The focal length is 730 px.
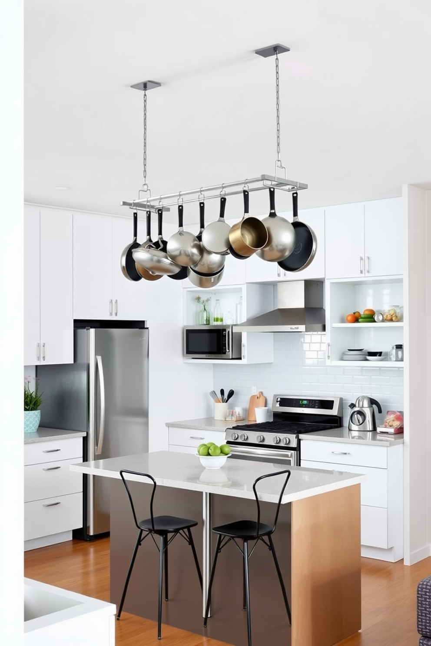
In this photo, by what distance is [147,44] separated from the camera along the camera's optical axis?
2.68 meters

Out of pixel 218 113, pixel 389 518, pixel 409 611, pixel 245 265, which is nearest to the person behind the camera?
pixel 218 113

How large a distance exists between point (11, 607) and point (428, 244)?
4.69 m

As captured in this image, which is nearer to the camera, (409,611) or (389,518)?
(409,611)

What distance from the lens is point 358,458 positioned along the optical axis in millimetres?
5406

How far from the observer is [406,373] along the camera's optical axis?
5219 millimetres

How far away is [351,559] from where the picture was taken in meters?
4.02

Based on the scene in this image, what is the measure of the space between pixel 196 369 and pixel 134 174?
8.75 ft

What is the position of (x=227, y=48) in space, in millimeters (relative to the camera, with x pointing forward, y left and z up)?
(2715, -46, 1026)

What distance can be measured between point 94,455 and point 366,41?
4148 mm

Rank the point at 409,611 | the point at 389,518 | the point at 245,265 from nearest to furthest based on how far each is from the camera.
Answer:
the point at 409,611 < the point at 389,518 < the point at 245,265

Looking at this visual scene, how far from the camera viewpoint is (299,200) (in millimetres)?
5699

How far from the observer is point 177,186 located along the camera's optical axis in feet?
17.1

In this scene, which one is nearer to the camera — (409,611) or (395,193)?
(409,611)

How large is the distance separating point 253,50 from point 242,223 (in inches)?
26.4

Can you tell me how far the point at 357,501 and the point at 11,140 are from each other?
10.6 ft

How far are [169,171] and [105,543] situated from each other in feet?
9.97

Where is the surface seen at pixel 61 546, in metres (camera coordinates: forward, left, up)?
(5.73, 1.21, -1.77)

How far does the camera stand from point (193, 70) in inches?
116

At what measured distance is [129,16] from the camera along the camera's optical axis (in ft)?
7.93

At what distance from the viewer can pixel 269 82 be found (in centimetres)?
308

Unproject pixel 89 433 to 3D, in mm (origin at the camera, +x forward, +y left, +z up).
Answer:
(5891, 1024, -894)

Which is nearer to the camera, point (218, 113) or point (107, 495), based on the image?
point (218, 113)
